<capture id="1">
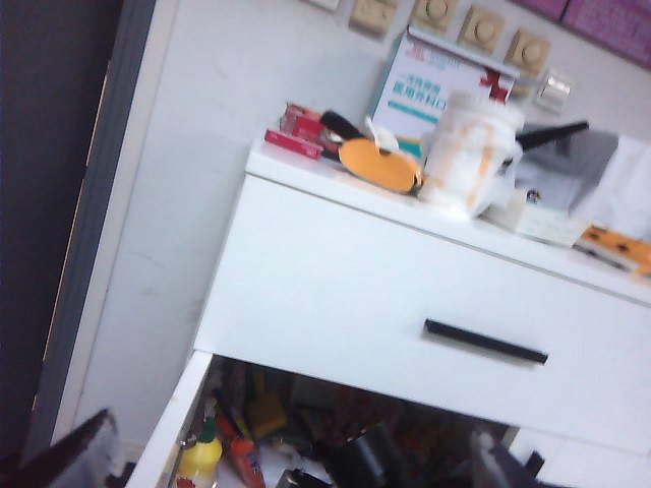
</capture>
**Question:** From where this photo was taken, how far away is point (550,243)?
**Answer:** 592 mm

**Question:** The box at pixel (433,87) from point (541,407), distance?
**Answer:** 609 mm

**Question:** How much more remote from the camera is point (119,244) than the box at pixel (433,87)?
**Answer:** 214 mm

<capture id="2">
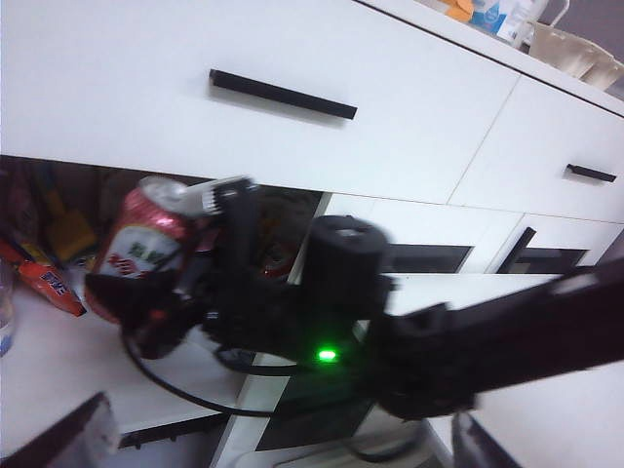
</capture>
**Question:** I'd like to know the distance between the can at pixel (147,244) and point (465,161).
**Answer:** 427 mm

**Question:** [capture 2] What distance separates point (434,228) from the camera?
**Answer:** 648 mm

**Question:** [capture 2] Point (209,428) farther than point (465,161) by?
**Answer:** 553 mm

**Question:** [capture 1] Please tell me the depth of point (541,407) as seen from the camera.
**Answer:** 555 mm

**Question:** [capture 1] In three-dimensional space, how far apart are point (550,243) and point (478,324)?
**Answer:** 171 mm

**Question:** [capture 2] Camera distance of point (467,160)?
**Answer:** 588 mm

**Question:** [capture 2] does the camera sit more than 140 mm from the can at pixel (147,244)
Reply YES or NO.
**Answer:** YES

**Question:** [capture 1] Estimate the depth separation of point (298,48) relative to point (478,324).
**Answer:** 528 mm

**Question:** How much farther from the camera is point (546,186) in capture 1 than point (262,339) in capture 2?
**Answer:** 484 mm

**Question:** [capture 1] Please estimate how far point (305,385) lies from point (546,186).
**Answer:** 681 mm

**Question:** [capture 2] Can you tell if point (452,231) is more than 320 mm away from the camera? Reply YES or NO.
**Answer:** YES

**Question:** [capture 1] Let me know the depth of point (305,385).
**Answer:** 1094 mm

